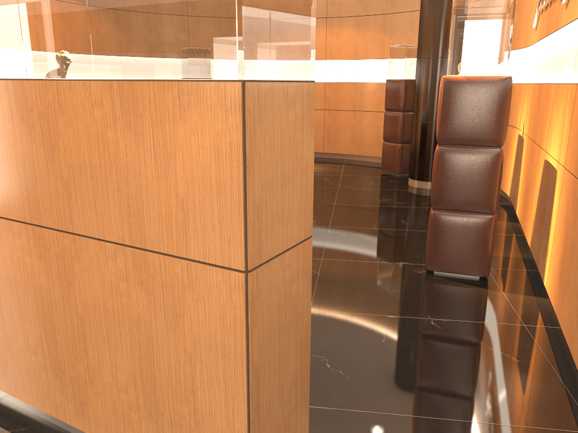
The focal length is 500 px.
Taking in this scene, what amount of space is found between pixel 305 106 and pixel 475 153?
2386 millimetres

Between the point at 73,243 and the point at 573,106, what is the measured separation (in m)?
2.93

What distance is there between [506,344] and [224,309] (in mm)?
2065

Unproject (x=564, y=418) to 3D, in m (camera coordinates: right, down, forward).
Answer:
(1.23, 0.90, 2.24)

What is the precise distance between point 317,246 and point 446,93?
1761 mm

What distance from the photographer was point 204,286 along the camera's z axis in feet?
4.85

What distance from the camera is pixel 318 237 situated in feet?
15.9

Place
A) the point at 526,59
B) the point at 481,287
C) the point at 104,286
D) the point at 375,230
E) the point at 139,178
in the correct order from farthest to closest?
the point at 526,59 > the point at 375,230 > the point at 481,287 > the point at 104,286 > the point at 139,178

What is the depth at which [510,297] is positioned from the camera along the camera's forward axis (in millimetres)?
3492

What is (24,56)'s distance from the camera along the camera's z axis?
1.65 m

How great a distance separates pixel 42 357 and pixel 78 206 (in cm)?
73

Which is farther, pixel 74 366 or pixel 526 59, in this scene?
pixel 526 59

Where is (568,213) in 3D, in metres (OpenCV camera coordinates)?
(1.64, -0.01, 2.94)

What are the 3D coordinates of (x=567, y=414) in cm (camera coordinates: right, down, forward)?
(126, 90, 227)

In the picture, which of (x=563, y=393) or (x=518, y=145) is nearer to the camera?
(x=563, y=393)

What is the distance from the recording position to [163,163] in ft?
4.75

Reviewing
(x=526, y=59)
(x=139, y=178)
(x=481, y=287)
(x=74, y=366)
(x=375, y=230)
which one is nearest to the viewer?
(x=139, y=178)

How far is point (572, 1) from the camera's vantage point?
3406 mm

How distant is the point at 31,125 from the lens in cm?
171

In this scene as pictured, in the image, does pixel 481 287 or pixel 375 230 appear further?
pixel 375 230

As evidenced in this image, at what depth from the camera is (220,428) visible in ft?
5.18

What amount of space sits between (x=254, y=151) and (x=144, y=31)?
46cm

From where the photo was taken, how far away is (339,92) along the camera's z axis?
946cm
